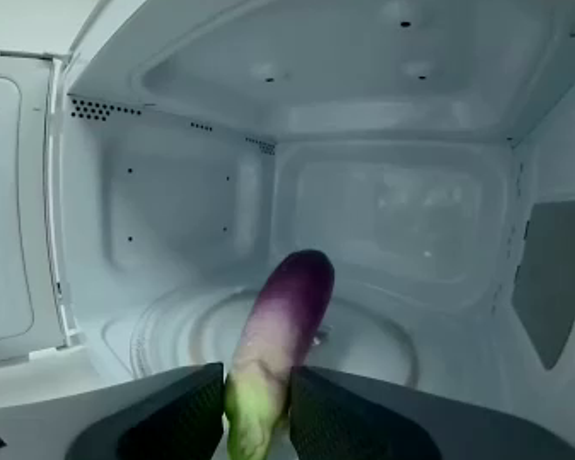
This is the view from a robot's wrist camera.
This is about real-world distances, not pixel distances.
Between the spot at [123, 55] and the spot at [253, 137], how far is it? Tell me briefly. -> roughly 213 mm
Estimate the distance between the camera and the spot at [420, 224]. Tell me briefly. -> Roughly 264 mm from the viewpoint.
How far is the spot at [123, 55] from me, looking through this camera? Tell me briefly. -> Depth: 100 mm.
